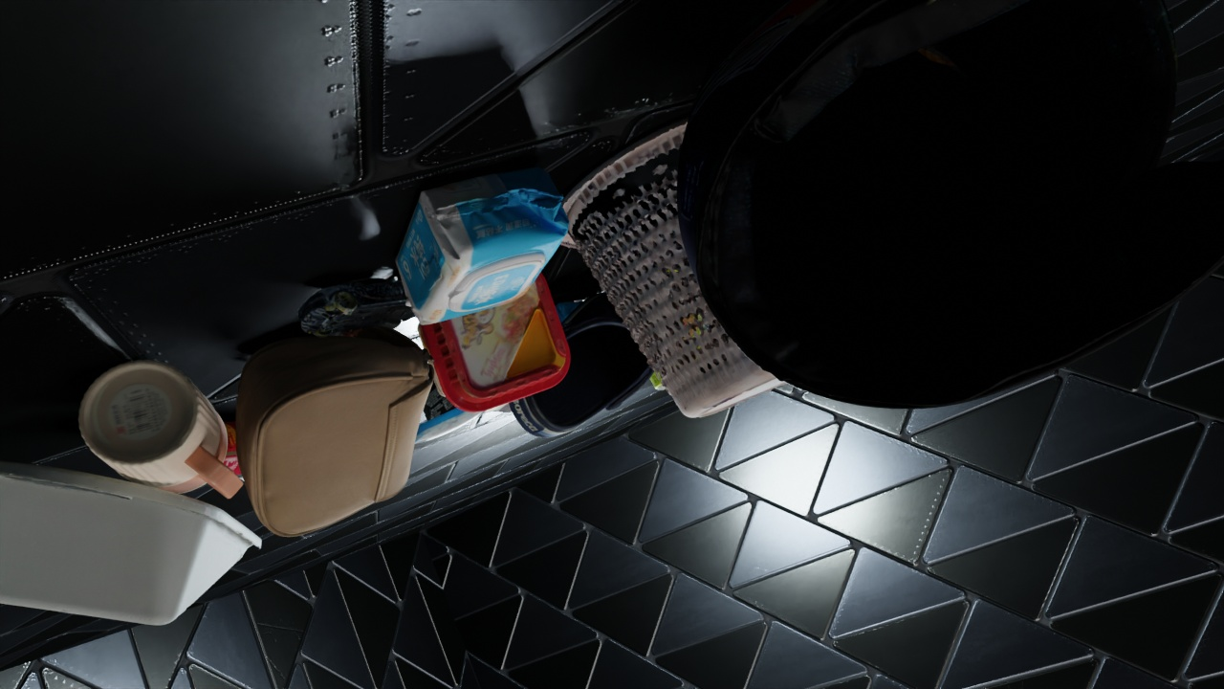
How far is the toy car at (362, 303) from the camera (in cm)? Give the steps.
Edges: (298, 313), (407, 300)
Physical span parallel to the image plane ≈ 8.3 cm
Span in pixels = √((407 − 298)² + (313 − 300)²) = 110 px
Focal length ≈ 880 px
Depth = focal length × physical span / span in pixels = 880 × 8.3 / 110 = 66.4 cm
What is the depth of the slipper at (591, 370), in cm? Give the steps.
Edges: (510, 411), (629, 331)
Physical span parallel to the image plane ≈ 14.6 cm
Span in pixels = √((629 − 510)² + (411 − 331)²) = 143 px
Depth = focal length × physical span / span in pixels = 880 × 14.6 / 143 = 89.8 cm
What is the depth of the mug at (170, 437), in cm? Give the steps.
Edges: (94, 380), (238, 491)
Physical span parallel to the image plane ≈ 13.6 cm
Span in pixels = √((238 − 94)² + (491 − 380)²) = 182 px
Depth = focal length × physical span / span in pixels = 880 × 13.6 / 182 = 65.8 cm
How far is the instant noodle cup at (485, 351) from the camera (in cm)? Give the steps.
Edges: (433, 371), (563, 326)
Physical span parallel to the image plane ≈ 12.1 cm
Span in pixels = √((563 − 433)² + (371 − 326)²) = 138 px
Depth = focal length × physical span / span in pixels = 880 × 12.1 / 138 = 77.2 cm
